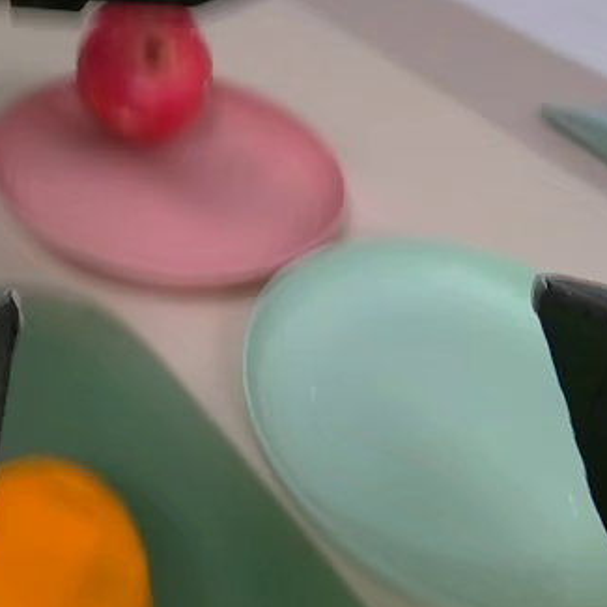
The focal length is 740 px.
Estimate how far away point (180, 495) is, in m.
0.269
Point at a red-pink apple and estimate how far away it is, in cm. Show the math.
Pixel: (146, 71)
Opposite edges: (77, 71), (212, 77)
Apparent size = √((212 − 77)² + (77 − 71)²) = 135 px
Physical size ≈ 7.3 cm
Distance from the camera = focal length × physical size / apparent size = 740 × 7.3 / 135 = 40.0 cm
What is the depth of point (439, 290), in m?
0.371
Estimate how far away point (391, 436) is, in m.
0.304
